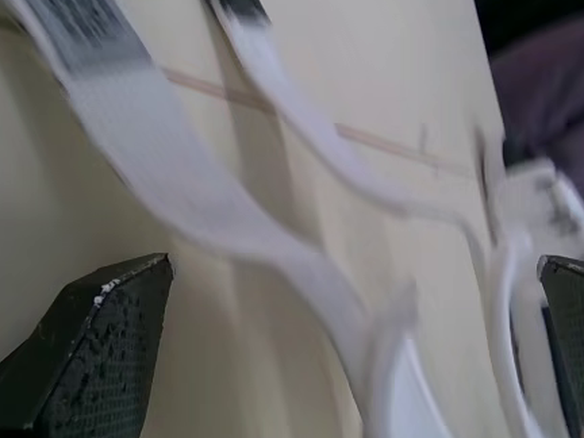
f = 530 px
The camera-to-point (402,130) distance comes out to 26.8 centimeters.
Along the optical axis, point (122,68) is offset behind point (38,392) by 4.0 centimeters.
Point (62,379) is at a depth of 6.1 centimeters.
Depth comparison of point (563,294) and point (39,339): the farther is point (563,294).
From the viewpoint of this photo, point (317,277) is 9.4 centimeters away.
